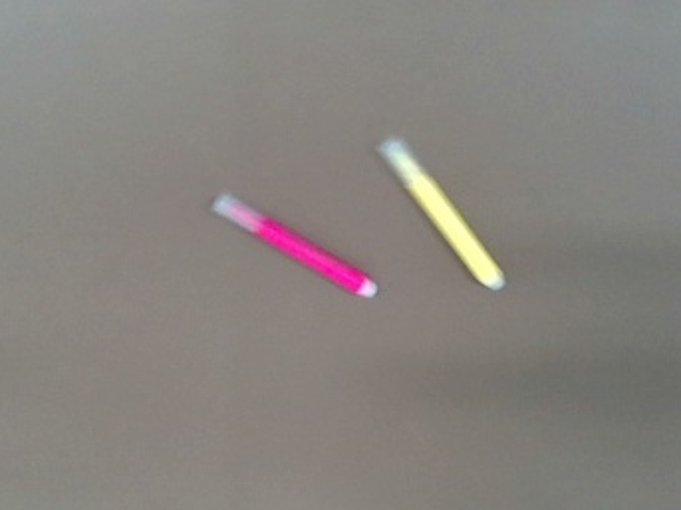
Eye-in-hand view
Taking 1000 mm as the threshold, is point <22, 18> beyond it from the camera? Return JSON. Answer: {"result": false}
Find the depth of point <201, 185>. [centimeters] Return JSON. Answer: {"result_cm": 56.4}
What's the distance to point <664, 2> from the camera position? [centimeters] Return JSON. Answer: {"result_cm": 54.9}
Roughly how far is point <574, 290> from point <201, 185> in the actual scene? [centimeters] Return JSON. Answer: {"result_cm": 28.9}
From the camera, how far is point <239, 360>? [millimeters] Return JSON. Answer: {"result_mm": 598}
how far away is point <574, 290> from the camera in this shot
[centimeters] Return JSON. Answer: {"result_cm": 59.6}
